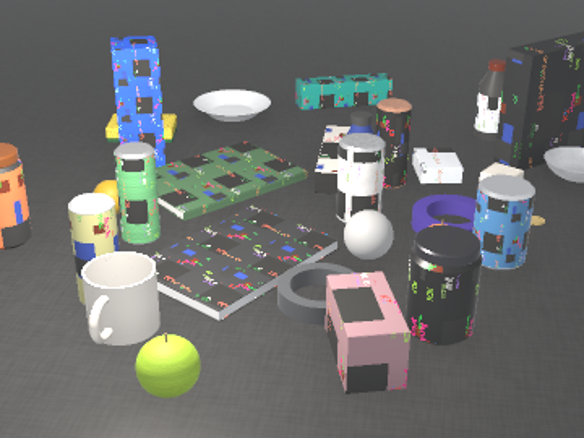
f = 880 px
Judge whether the box at (343, 91) lies more than 4 m away from the camera. Answer: no
distance from camera to the spot at (299, 106)? Answer: 1.71 m
The can at (396, 138) is how far from the spot at (334, 54)? Answer: 0.73 m
What's the camera's distance to the ball at (369, 234)? Answer: 1.14 m
